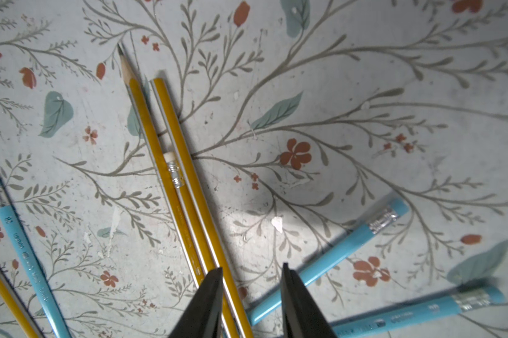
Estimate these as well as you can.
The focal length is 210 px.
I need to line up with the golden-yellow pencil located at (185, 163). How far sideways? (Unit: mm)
39 to the left
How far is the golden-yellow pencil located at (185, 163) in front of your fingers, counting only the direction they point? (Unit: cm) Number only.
4.0
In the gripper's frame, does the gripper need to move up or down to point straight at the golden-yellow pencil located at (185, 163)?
up
